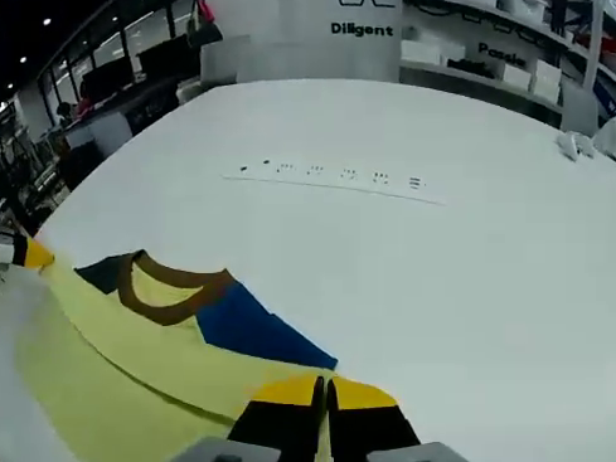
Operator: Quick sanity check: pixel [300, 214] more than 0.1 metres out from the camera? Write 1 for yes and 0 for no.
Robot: 1
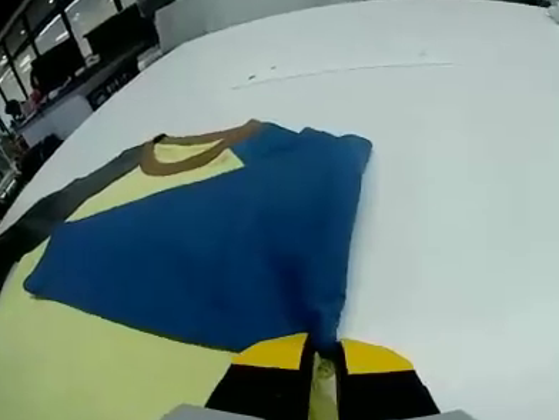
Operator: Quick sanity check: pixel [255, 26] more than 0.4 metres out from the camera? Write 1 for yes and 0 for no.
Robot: 1
